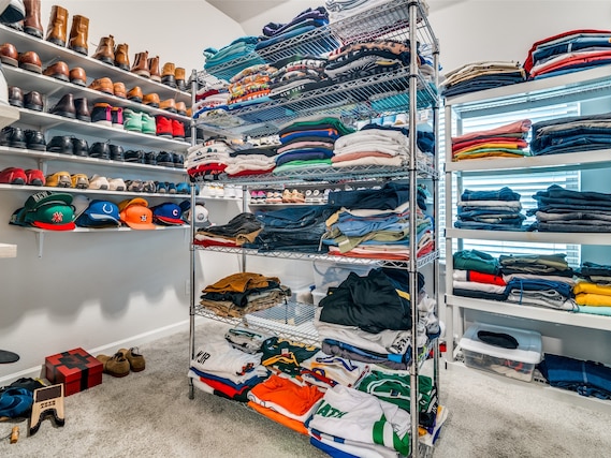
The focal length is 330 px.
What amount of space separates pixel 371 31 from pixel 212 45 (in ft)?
7.10

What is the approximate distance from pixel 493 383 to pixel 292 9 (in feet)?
11.4

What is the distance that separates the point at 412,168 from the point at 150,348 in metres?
2.46

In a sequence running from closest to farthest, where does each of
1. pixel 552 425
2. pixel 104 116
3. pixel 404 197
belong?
pixel 404 197
pixel 552 425
pixel 104 116

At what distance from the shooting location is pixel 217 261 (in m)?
3.41

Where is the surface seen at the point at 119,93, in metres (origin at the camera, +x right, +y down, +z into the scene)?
(-1.30, -0.95, 2.28)

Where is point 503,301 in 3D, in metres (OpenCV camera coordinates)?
(1.28, 0.48, 2.23)

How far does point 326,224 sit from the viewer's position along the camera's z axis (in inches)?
62.2

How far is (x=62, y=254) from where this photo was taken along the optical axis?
2.27 metres

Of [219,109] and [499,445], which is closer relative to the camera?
[499,445]

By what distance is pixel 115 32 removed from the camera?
2.46 meters

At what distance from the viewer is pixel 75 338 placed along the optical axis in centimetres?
234

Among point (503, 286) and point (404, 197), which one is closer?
point (404, 197)

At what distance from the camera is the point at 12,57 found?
1770 mm

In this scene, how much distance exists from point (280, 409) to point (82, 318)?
5.71 ft

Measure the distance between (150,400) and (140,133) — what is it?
5.84 ft

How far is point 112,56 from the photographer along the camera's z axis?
87.0 inches

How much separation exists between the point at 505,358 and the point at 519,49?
7.14 ft

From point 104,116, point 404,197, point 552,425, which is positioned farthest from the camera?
point 104,116

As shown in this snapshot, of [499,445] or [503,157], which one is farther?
[503,157]

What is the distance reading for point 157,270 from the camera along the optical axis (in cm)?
289

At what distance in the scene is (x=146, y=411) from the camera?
1.81 metres

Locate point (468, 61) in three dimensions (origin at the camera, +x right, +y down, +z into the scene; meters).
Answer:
(1.28, -1.32, 2.67)
